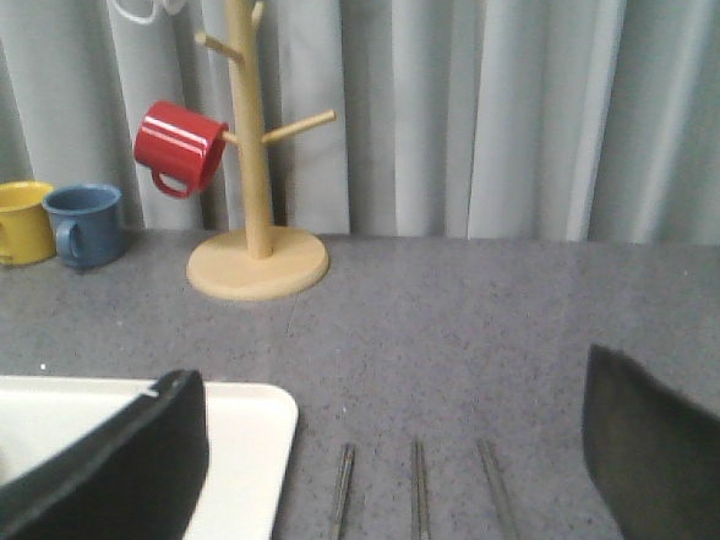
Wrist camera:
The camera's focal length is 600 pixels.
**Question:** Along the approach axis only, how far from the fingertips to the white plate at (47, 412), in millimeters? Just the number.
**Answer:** 278

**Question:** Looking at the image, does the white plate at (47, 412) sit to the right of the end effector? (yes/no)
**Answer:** No.

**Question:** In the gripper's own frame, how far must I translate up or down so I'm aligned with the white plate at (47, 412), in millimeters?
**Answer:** 203 down

